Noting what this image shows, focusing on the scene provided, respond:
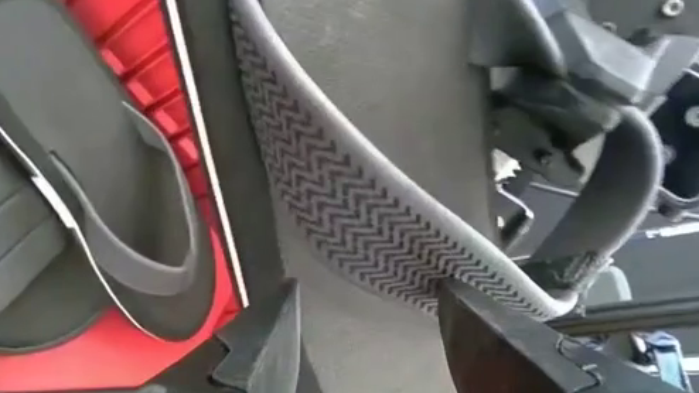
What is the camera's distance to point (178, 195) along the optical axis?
36.4 centimetres

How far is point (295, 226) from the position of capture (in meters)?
0.113

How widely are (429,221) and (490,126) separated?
0.252ft

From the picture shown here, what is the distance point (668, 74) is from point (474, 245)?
0.100 meters

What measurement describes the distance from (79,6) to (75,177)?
0.135 m

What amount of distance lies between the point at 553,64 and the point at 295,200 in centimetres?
8.4

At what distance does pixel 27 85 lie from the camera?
0.264m

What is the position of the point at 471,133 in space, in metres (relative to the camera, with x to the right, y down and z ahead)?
(0.041, -0.021, 0.157)

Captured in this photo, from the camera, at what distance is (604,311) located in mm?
573

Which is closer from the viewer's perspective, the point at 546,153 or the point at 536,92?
the point at 536,92

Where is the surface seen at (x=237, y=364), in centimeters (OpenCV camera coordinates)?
(-1.6, 2.4, 6.4)

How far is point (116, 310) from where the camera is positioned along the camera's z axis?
36.8cm

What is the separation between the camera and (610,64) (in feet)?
0.391

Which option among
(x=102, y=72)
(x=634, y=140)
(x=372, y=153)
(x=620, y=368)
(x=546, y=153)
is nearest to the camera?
(x=620, y=368)

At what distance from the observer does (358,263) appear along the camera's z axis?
11.5 cm

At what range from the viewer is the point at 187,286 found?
1.118ft

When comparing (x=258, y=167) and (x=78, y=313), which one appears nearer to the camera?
(x=258, y=167)

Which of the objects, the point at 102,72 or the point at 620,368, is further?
the point at 102,72

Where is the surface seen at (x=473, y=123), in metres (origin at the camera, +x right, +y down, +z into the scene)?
(0.041, -0.024, 0.156)

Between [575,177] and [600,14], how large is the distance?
0.181ft

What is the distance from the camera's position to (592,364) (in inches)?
2.60

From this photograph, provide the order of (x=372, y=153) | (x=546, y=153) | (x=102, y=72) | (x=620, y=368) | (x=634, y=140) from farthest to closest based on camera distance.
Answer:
(x=102, y=72) > (x=546, y=153) > (x=634, y=140) > (x=372, y=153) > (x=620, y=368)

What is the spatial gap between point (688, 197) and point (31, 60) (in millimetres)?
349
